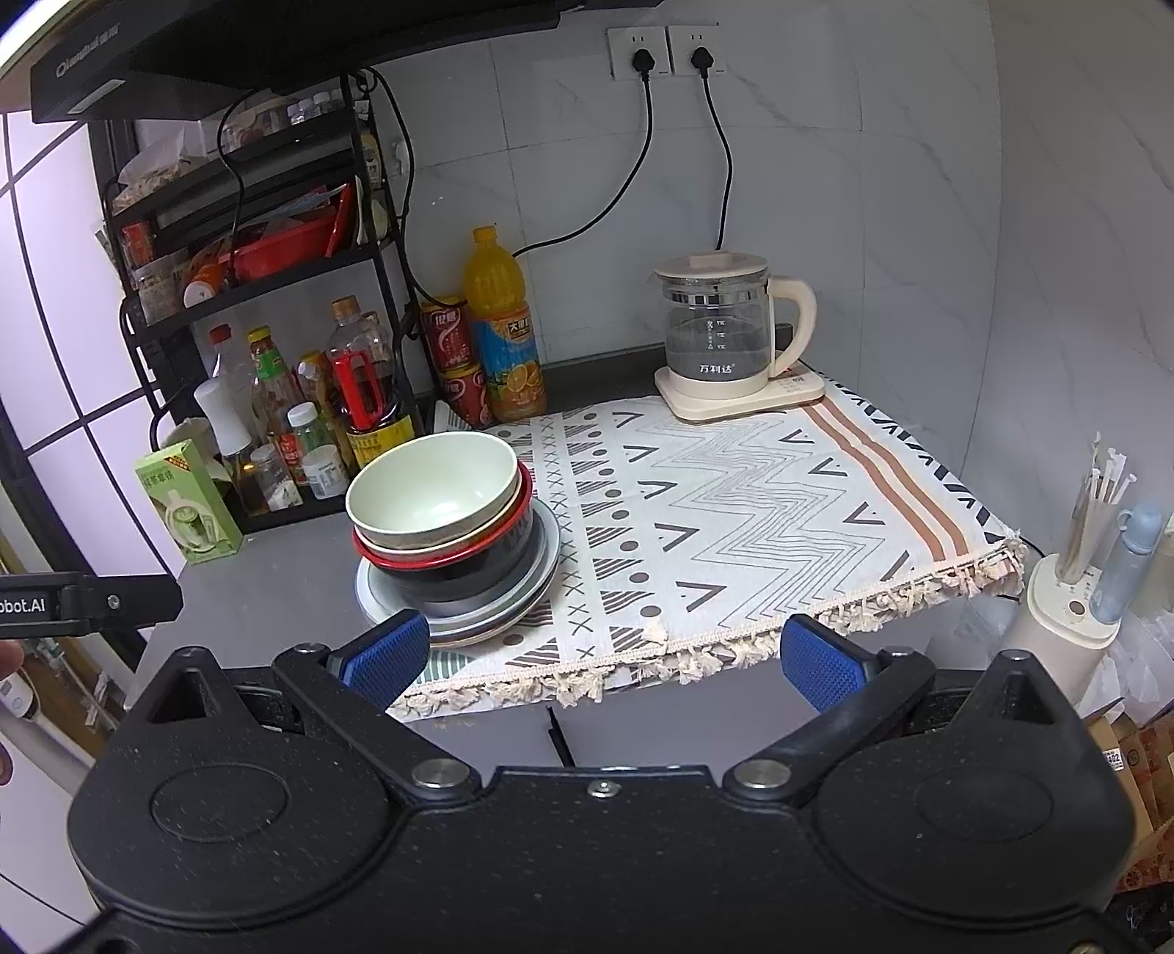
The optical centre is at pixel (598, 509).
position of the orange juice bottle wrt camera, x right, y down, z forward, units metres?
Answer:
(-0.135, -0.249, 0.652)
